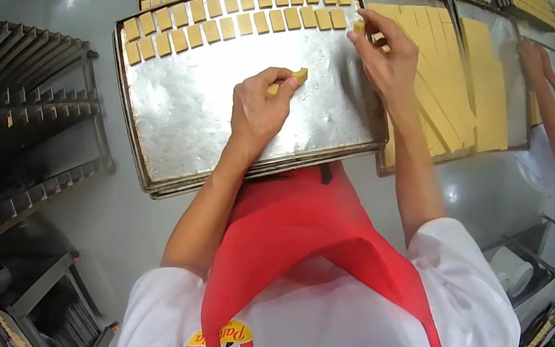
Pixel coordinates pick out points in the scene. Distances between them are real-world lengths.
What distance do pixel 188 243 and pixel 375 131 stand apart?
1.210ft

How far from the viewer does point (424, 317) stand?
0.606 feet

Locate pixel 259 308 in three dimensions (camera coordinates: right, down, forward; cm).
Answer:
(-1.5, 11.5, 19.9)

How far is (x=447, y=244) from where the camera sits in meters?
0.28

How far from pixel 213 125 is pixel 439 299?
1.366 ft

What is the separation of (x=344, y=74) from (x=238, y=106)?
0.693 feet

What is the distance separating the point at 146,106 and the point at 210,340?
37.7 centimetres

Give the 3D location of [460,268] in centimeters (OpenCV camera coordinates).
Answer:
(22.0, 10.7, 23.3)

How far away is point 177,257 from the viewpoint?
34.1cm

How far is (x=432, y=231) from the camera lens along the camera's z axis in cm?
31.4

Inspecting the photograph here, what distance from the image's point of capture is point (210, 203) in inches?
13.28

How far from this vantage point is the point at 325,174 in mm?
601

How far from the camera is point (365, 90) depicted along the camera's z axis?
0.43m

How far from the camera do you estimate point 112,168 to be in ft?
3.83

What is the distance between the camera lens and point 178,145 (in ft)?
1.40

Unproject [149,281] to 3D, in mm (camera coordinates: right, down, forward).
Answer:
(-157, 129, 266)
